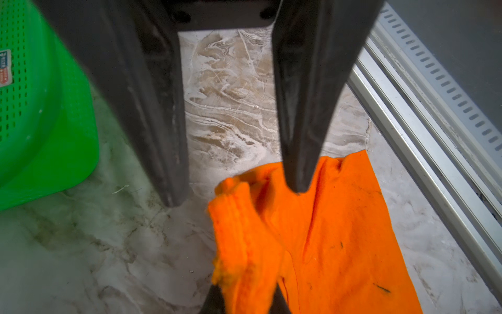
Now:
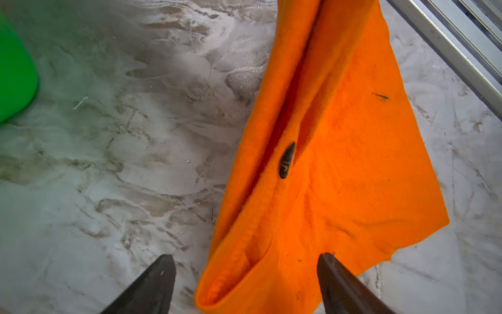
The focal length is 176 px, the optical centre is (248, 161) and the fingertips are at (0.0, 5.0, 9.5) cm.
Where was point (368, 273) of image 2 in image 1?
out of view
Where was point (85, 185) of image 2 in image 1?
[97, 266]
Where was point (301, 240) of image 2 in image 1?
out of view
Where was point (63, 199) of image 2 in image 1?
[74, 275]
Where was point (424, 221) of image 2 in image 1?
out of view
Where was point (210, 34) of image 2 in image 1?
[243, 157]
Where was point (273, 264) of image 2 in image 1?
out of view
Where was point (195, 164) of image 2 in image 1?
[197, 277]
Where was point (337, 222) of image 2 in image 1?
out of view
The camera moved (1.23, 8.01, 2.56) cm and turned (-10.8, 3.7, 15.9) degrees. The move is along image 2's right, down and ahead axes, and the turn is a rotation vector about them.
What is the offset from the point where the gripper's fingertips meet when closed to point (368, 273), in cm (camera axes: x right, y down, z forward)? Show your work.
Match in image 1: out of view, so can't triangulate
Depth ≈ 15.5 cm
Right of the camera ≈ 10.6 cm
Down from the camera ≈ 9.2 cm
From the fingertips = (right, down, depth) - fingertips = (10.6, 9.2, 15.5) - (0.0, 5.0, 9.5) = (10.6, 4.2, 6.0) cm
Between the fingers? no
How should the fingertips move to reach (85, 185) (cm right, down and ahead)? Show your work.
Match in image 1: (97, 266)
Lens distortion: small
With the camera's turn undone = (97, 266) rotated by (10.8, -3.7, -15.9) degrees = (123, 265)
Parallax in y = 265 - 185 = 80 px
Pixels from centre = 265 - 161 = 104 px
Depth = (focal length · move down - pixels from centre · move ahead) / parallax = (176 · 8.01 - 104 · 2.56) / 80 = (1409.76 - 266.24) / 80 = 1143.52 / 80 = 14.3 cm
Right of the camera ≈ -13.3 cm
Down from the camera ≈ 1.7 cm
From the fingertips = (right, down, depth) - fingertips = (-13.3, 1.7, 14.3) - (0.0, 5.0, 9.5) = (-13.3, -3.3, 4.8) cm
Between the fingers? no
